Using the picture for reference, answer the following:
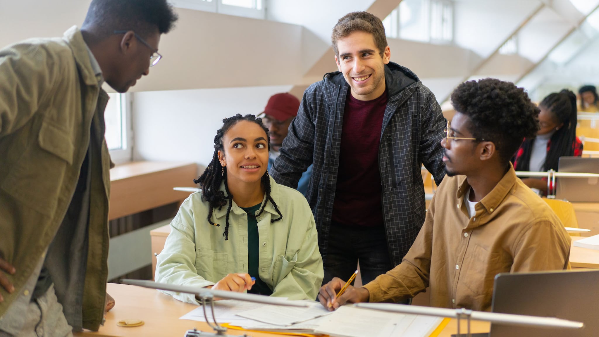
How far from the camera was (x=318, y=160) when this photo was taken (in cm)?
226

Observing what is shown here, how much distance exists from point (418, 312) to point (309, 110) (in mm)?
1375

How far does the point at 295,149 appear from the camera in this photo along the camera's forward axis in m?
2.31

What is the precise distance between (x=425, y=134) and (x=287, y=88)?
83.3 inches

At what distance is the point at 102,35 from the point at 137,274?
3509 mm

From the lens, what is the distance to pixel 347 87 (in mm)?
2240

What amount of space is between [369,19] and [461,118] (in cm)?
67

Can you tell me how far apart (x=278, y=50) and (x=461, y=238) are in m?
2.53

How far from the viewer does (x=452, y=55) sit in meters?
7.20

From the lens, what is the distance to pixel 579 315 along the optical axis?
49.4 inches

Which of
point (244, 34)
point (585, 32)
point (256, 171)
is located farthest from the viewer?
point (585, 32)

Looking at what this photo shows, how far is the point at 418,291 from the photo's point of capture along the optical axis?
182 centimetres

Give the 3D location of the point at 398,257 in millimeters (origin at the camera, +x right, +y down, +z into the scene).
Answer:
(394, 355, 2195)

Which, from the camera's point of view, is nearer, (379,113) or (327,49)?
(379,113)

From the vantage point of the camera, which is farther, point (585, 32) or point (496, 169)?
point (585, 32)

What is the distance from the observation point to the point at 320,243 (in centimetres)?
227

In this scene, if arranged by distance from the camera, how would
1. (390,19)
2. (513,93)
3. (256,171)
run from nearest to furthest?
(513,93) < (256,171) < (390,19)

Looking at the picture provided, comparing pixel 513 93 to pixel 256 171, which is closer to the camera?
pixel 513 93

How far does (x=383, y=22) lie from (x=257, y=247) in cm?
428

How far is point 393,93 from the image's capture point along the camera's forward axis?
7.18 ft

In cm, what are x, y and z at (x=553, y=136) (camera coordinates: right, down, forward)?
(182, -23, 398)

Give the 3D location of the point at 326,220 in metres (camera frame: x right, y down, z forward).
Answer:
(0.11, 0.21, 2.25)

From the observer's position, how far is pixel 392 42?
5.53 meters
